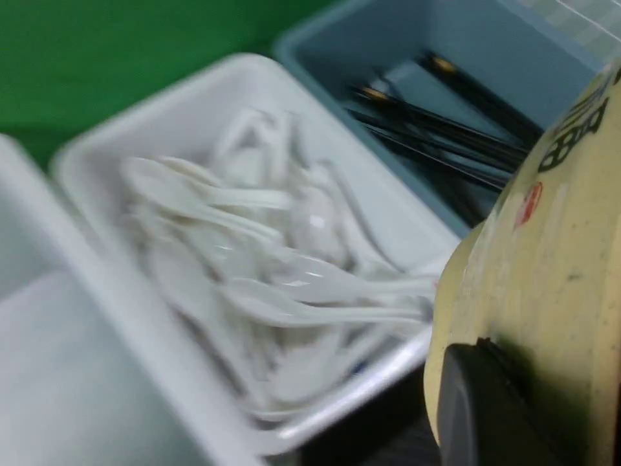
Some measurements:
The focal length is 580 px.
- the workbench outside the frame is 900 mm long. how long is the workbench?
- the workbench is 900 mm long.
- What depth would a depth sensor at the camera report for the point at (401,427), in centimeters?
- Roughly 47.1 cm.
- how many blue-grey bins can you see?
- just one
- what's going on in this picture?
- a close-up from a gripper camera shows a white bin full of white plastic spoons next to a blue-grey bin holding dark sticks, with a pale yellow gripper finger on the right.
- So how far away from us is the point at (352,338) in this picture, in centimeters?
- Roughly 46.5 cm.
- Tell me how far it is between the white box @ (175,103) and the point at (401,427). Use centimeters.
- Roughly 35.2 cm.
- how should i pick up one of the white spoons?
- gently by the handle
